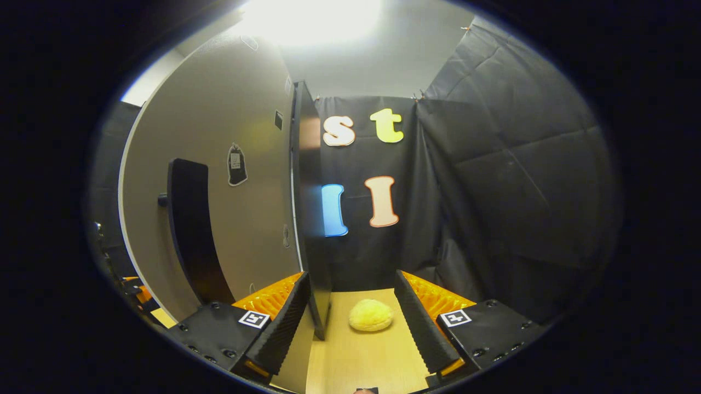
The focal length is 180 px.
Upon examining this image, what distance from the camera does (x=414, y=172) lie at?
3.036 ft

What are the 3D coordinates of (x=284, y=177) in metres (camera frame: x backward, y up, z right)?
(-0.325, 0.079, -0.116)

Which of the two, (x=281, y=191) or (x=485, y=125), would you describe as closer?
(x=281, y=191)

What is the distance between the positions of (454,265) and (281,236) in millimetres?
867

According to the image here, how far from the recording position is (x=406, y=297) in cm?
10.7

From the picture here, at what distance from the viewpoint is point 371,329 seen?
465 mm

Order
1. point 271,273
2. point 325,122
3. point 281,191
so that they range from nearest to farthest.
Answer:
point 271,273
point 281,191
point 325,122

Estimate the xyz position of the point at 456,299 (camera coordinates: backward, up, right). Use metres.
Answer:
(-0.082, -0.059, 0.067)

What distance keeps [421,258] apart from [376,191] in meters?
0.501

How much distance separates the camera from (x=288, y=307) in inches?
3.46

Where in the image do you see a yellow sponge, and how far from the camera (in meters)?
(371, 316), 0.490 meters

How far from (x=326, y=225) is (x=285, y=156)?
578 millimetres

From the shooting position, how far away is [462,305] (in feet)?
0.245

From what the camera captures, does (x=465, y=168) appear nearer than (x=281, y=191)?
No

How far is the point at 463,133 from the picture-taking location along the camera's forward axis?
1.791ft

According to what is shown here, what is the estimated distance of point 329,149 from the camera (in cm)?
88.3

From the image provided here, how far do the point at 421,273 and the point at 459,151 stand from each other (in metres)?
0.766

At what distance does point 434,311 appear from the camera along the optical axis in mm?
76

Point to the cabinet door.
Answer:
(230, 180)
